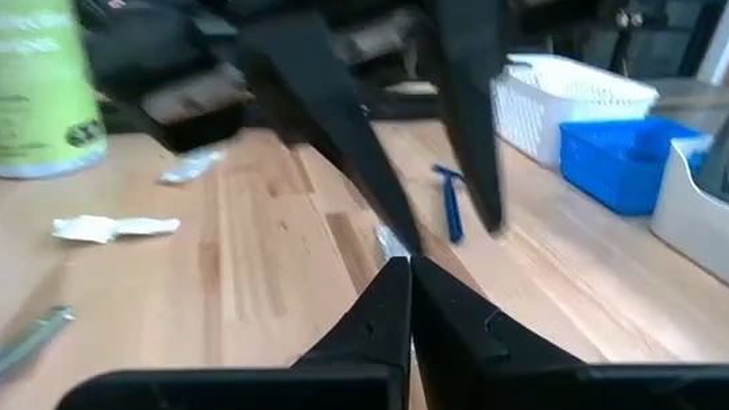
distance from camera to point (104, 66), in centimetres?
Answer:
Around 13.3 centimetres.
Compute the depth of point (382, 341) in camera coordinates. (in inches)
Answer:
Its depth is about 2.5 inches.
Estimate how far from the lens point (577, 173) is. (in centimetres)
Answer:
Its depth is about 45.4 centimetres.
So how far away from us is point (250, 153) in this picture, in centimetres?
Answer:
Roughly 49.2 centimetres from the viewpoint.
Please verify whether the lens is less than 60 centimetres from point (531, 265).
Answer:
yes
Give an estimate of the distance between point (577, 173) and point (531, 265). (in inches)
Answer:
I'd say 6.6 inches.
